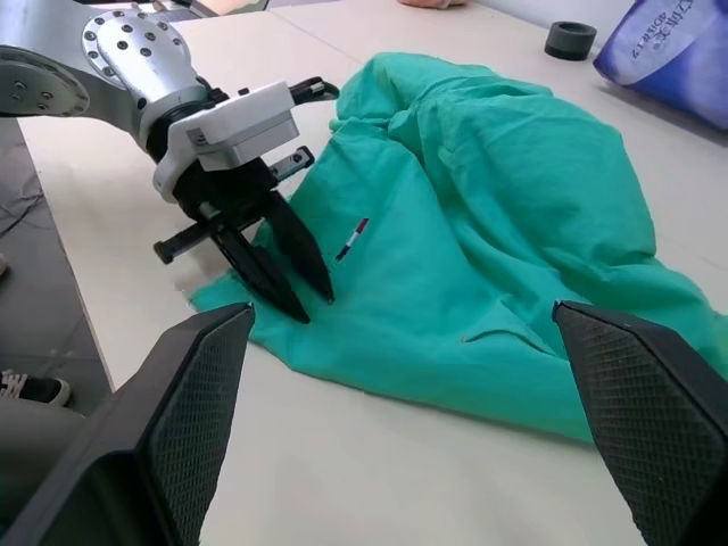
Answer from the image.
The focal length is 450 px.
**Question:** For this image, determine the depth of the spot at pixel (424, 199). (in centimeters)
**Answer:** About 29.6 centimeters.

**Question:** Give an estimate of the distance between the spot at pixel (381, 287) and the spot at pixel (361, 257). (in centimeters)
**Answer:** About 2.9 centimeters.

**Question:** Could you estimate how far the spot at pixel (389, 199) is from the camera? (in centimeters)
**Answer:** About 30.3 centimeters.

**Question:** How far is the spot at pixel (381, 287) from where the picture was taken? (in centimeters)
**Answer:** About 26.2 centimeters.

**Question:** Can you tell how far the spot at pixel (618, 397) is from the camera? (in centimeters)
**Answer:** About 7.8 centimeters.

